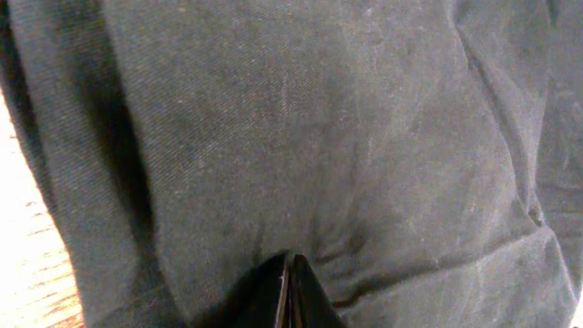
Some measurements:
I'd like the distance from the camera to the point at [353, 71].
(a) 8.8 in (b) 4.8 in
b
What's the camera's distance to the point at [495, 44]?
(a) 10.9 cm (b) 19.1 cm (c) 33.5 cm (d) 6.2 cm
b
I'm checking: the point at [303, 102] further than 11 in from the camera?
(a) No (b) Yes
a
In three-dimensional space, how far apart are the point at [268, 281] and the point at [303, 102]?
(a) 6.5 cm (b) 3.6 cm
a
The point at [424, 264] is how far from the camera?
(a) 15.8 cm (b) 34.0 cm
a
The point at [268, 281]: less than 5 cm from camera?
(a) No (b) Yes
a
